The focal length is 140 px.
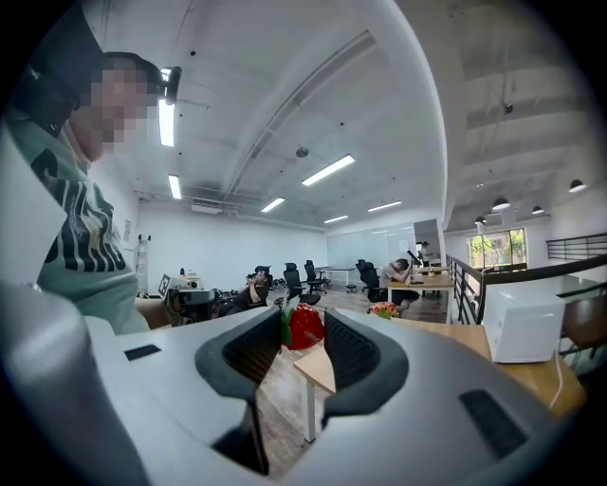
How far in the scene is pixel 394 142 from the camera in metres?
2.55

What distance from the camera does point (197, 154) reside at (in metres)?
2.34

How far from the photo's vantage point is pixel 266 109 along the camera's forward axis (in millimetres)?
1703

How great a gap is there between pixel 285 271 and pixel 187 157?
3291mm

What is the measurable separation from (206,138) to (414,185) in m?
6.39

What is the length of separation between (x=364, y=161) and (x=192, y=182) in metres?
4.83

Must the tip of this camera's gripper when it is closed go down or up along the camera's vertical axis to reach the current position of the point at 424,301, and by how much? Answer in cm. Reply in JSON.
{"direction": "down", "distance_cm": 146.4}

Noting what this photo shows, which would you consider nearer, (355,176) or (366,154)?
(366,154)

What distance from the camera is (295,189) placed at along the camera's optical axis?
485.6cm

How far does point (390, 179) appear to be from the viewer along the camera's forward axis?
420.3 centimetres

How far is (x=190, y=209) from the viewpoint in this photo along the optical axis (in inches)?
156.52

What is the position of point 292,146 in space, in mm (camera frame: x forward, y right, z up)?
(2787, -299, 2032)

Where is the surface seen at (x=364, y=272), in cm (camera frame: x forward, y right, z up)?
(281.9, 121.9, -69.3)

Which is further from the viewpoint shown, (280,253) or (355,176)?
(280,253)

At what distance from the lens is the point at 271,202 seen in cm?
390.5

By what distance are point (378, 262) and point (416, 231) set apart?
1.91 metres

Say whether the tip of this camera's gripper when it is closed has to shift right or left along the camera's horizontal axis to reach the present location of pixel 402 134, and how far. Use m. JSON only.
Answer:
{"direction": "right", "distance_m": 2.027}

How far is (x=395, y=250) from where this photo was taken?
493.2 centimetres

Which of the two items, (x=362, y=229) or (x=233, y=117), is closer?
(x=233, y=117)

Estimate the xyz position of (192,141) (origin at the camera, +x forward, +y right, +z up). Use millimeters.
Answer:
(1982, -2199, 1884)

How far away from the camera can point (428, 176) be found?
139.28 inches

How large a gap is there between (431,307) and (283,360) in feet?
10.40

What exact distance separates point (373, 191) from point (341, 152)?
2.75 m

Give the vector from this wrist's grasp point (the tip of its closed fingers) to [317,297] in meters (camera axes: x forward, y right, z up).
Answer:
(2.635, 0.227, -1.109)

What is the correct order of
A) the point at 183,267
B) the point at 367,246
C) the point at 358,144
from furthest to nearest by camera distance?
the point at 367,246
the point at 183,267
the point at 358,144

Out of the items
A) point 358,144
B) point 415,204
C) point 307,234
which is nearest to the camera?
point 358,144

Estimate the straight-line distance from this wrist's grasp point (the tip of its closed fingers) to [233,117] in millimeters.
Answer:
2872
